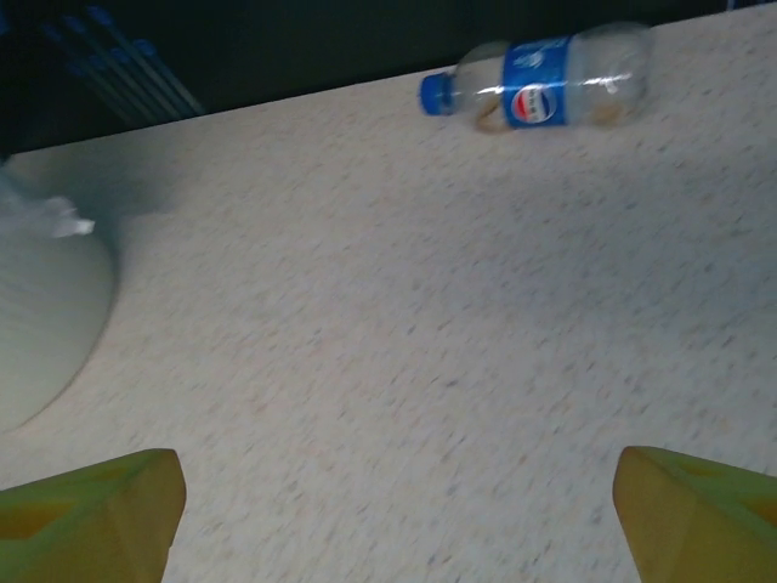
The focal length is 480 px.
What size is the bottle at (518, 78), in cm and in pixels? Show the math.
Actual span: about 15.3 cm
Opposite edges: (422, 84), (647, 72)
Span in the image = sqrt((647 - 422)^2 + (84 - 72)^2) = 225 px
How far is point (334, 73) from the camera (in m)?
0.456
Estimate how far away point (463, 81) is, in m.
0.346
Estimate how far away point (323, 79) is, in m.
0.466
